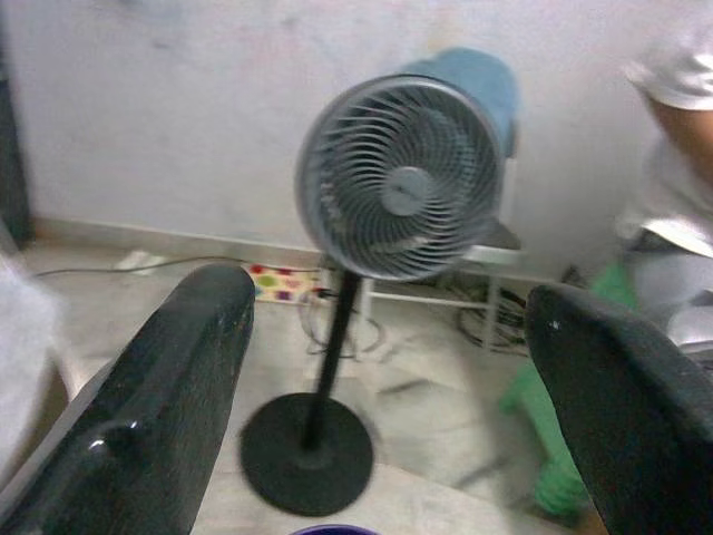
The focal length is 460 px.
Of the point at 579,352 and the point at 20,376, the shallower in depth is the point at 579,352.
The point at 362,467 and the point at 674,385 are 986 millimeters apart.
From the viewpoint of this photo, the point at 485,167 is 581 millimeters away.
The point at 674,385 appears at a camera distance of 62 millimeters.
